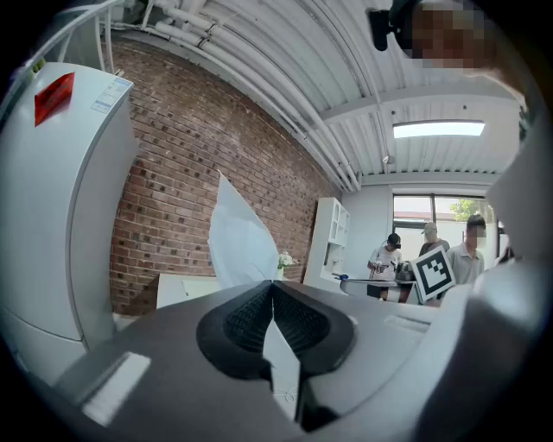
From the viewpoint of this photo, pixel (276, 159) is 1.417 metres away.
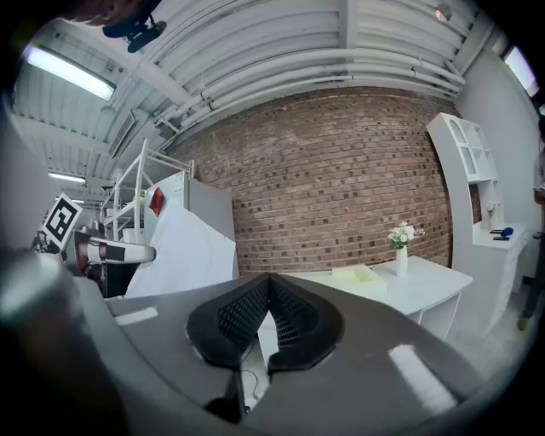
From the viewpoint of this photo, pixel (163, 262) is 0.170 metres away.
